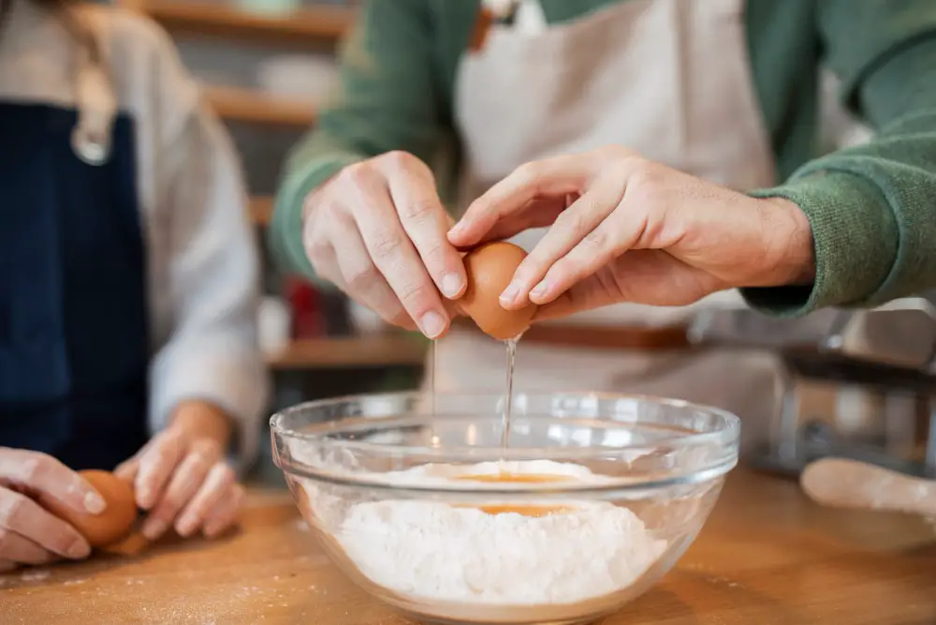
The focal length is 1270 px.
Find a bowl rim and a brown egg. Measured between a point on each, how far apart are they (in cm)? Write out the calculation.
Bowl rim: pixel (494, 451), depth ≈ 57.5 cm
Brown egg: pixel (490, 288), depth ≈ 67.1 cm
Offset in the image plane ≈ 7.6 cm
Depth offset = 67.1 - 57.5 = 9.6 cm
Distance = √(offset in the image plane² + depth offset²) = √(7.6² + 9.6²) = 12.2 cm
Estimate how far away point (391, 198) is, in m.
0.703
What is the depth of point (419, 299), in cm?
68.0
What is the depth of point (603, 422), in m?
0.762
